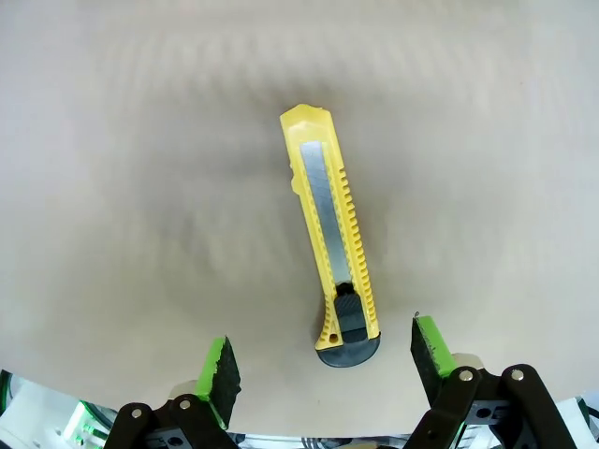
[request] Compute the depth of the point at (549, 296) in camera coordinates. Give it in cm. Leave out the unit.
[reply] 17.9
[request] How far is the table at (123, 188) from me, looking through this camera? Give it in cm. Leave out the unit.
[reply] 16.4
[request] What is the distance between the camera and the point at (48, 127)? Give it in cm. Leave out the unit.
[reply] 15.2
